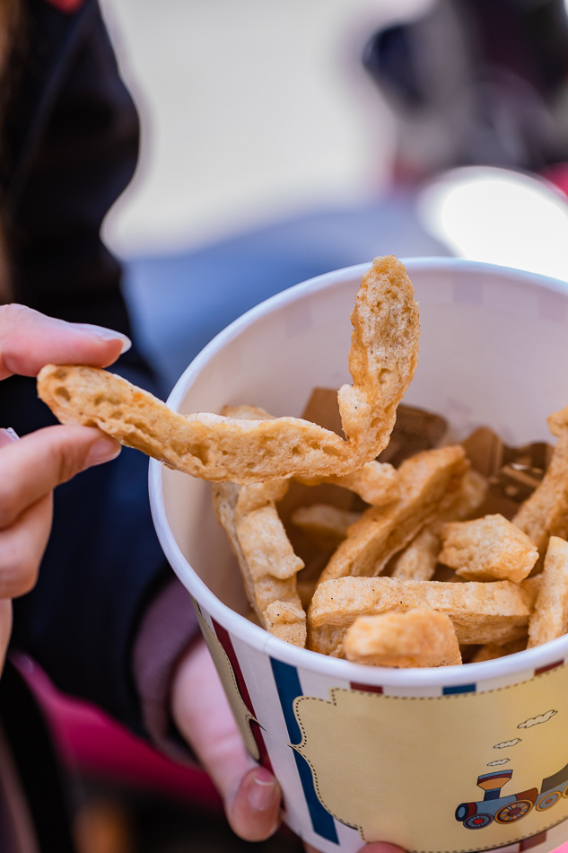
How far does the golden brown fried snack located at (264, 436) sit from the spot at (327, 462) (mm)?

17 mm.

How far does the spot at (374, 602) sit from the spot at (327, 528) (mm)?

57 mm.

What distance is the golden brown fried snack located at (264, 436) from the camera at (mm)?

271 mm.

